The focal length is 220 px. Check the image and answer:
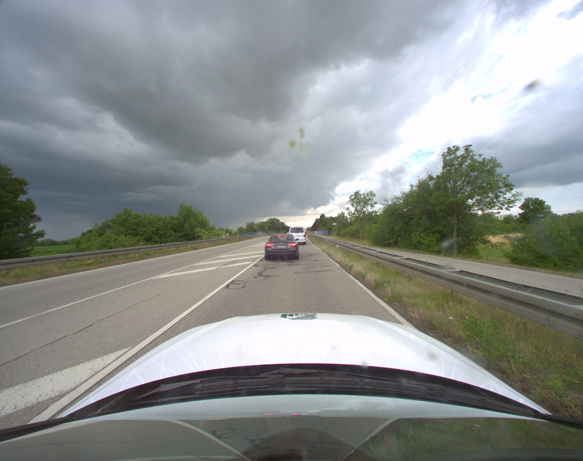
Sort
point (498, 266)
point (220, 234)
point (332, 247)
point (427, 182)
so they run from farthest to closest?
point (220, 234), point (332, 247), point (427, 182), point (498, 266)

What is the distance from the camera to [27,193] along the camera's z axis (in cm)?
1774

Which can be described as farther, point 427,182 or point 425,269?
point 427,182

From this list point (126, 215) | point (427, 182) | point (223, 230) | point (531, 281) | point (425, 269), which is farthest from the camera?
point (223, 230)

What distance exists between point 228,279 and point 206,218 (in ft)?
99.5

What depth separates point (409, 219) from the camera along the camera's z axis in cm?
1609

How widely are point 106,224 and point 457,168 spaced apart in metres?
30.7

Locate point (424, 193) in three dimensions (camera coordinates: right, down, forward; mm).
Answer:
(7829, -2149, 12811)

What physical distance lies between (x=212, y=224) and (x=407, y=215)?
31.2 m

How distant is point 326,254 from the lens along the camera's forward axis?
13986mm

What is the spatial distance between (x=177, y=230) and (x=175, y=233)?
0.57 metres

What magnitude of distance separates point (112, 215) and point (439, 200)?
1135 inches

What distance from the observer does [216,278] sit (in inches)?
290

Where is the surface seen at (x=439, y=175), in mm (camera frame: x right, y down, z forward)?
(7646, -2797, 11211)

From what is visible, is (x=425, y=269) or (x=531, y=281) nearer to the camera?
(x=425, y=269)

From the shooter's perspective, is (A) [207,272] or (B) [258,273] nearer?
(B) [258,273]

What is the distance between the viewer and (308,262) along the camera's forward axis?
10525 millimetres

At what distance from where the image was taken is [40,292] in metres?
5.95

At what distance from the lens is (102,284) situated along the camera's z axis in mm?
6744

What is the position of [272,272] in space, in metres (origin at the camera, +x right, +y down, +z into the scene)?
(-0.73, 1.54, 8.26)

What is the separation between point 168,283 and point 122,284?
141 centimetres

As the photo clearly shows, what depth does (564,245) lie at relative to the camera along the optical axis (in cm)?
737

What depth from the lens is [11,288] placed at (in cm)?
668
